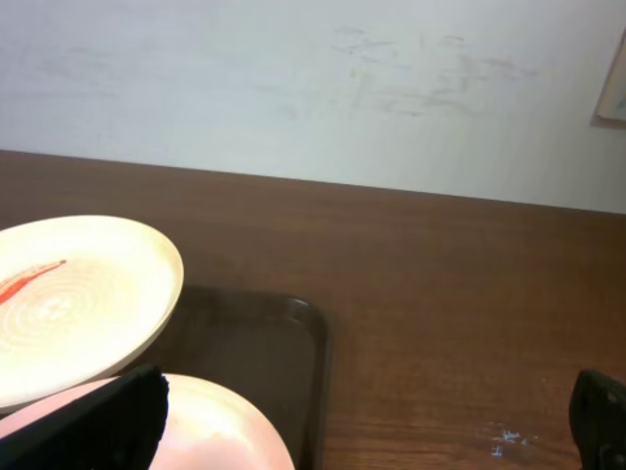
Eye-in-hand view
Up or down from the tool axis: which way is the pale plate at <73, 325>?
down
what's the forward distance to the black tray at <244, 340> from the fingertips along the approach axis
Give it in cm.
19.6 cm
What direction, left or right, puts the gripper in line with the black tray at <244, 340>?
left
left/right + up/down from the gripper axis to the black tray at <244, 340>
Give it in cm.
left 9.8 cm / down 14.4 cm
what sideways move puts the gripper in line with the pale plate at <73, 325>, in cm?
left 21.7 cm
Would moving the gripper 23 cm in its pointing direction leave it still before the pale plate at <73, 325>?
nope
